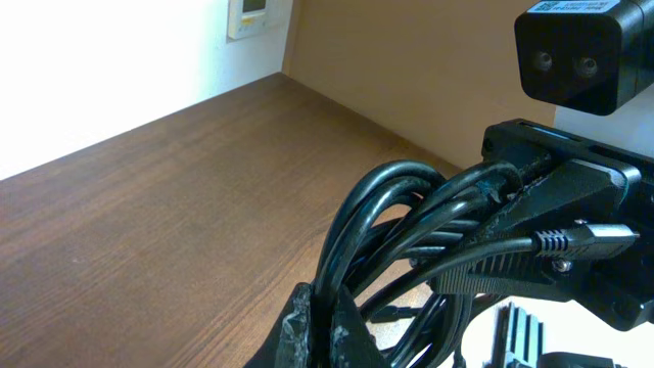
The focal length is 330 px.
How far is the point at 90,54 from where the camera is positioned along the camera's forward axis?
505 mm

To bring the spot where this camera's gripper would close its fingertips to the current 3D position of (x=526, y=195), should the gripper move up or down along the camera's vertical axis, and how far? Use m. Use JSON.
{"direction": "up", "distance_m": 0.029}

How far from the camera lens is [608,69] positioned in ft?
0.401

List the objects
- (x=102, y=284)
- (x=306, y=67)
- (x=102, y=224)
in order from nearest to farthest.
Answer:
(x=102, y=284) < (x=102, y=224) < (x=306, y=67)

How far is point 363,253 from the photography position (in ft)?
0.345

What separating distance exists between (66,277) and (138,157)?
243 mm

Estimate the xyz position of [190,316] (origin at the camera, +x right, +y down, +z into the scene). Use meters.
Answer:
(-0.173, 0.167, 0.418)

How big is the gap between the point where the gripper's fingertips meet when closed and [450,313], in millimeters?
73

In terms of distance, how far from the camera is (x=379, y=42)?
816 mm

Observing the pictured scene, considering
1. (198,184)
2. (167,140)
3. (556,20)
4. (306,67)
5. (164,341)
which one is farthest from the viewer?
(306,67)

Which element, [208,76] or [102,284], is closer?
[102,284]

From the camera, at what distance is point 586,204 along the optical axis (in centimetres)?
12.9

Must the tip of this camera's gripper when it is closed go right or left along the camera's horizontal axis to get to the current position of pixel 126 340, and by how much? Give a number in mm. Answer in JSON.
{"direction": "left", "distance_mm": 231}

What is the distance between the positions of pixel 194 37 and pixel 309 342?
2.382ft

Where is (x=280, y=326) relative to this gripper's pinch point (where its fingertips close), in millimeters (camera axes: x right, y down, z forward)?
(-9, -4, -27)

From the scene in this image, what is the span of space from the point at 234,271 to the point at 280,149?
0.312m

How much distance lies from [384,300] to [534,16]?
0.126m

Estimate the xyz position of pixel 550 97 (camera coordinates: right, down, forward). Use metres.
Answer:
(0.102, -0.040, 0.151)

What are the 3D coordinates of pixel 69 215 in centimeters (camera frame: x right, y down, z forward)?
(-37.2, 4.4, 47.5)

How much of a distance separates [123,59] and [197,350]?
47.7 cm

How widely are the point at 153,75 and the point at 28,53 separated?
0.653 feet

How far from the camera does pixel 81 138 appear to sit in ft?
1.838

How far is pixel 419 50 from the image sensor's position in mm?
781

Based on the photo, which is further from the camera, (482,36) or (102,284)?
(482,36)

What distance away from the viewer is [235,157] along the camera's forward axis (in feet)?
2.161

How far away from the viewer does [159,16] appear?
571mm

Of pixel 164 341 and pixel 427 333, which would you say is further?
pixel 164 341
